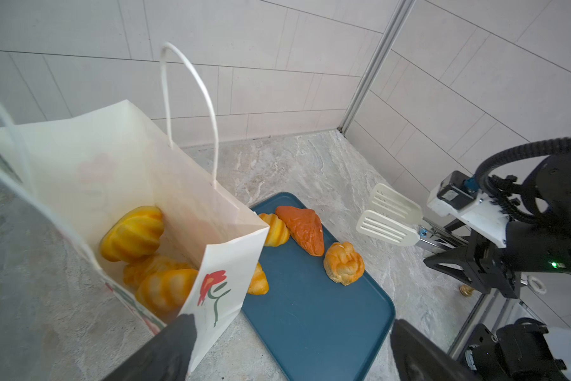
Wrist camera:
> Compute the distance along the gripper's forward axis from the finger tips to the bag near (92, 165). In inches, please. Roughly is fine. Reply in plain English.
7 inches in the pointing direction.
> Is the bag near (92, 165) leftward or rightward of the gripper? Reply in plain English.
left
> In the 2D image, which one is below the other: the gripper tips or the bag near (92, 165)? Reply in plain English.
The gripper tips appear below the bag near (92, 165) in the 2D image.
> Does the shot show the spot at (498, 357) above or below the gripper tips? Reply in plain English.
The spot at (498, 357) appears below the gripper tips in the shot.
